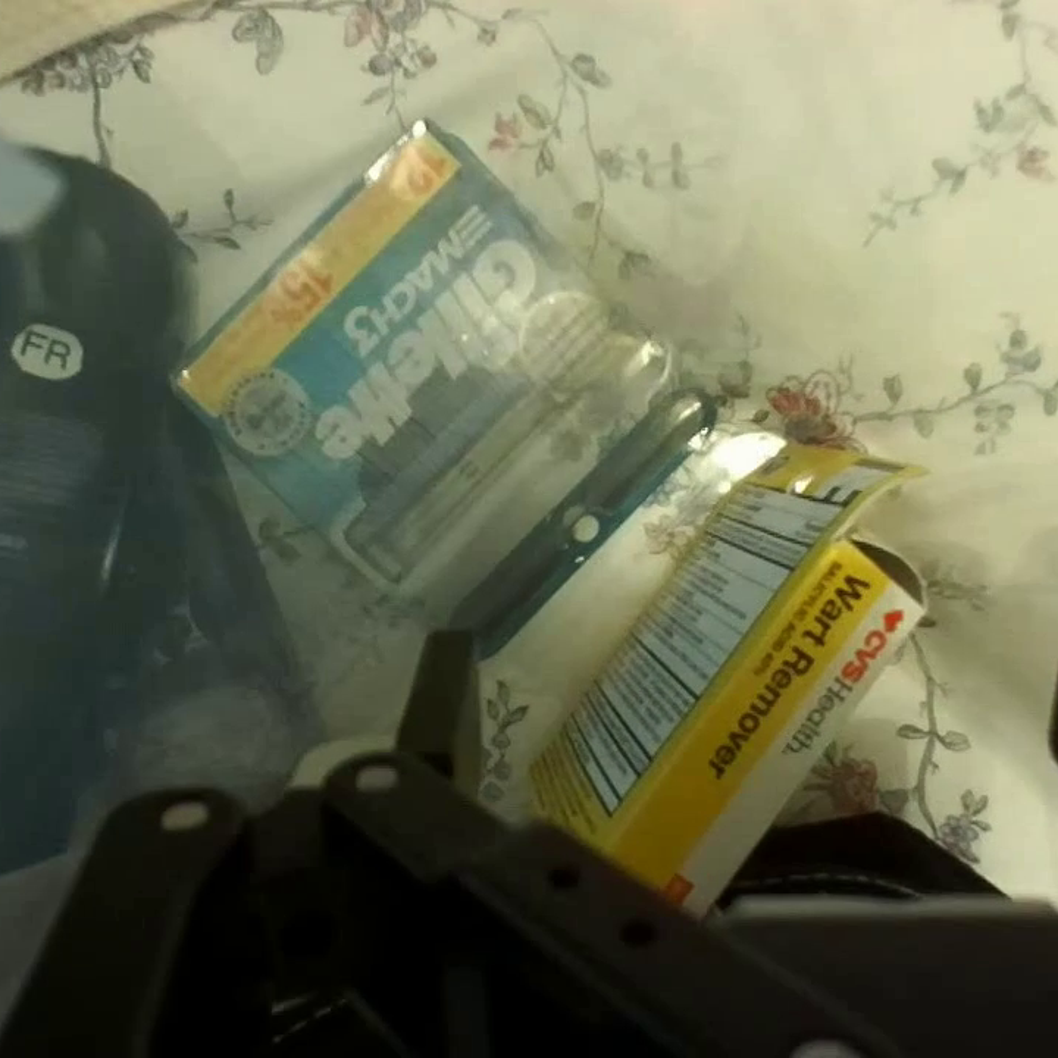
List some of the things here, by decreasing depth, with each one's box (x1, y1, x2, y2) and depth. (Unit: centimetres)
- Gillette razor blade package: [176, 122, 672, 616], 26.0 cm
- yellow wart remover box: [530, 444, 924, 911], 21.7 cm

